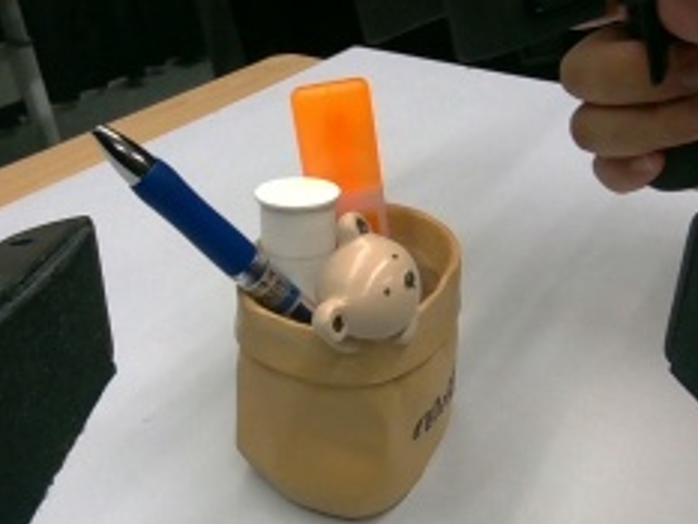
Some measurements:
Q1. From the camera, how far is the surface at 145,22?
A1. 96.0 inches

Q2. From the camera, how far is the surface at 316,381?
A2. 7.3 inches

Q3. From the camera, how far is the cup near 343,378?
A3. 7.2 inches

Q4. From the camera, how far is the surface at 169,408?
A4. 10.2 inches

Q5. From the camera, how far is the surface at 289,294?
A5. 7.6 inches

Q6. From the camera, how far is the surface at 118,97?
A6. 94.4 inches

